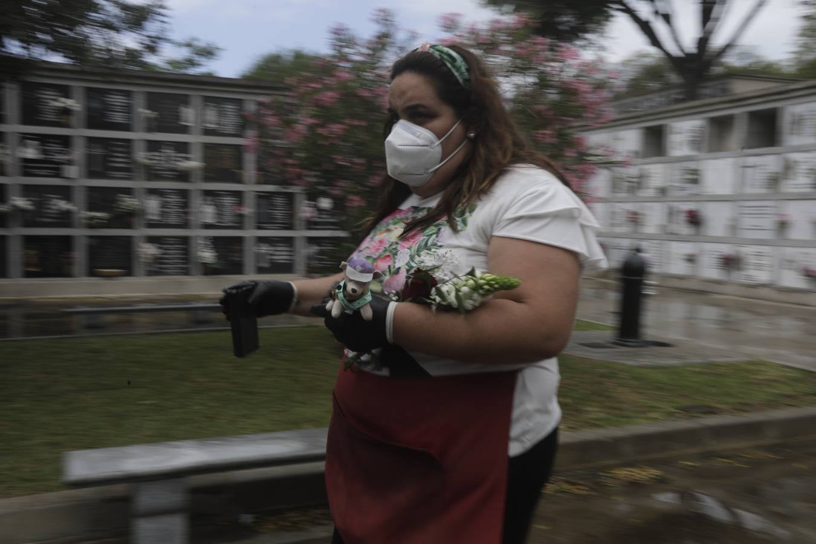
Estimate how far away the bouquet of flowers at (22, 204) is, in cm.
1066.4
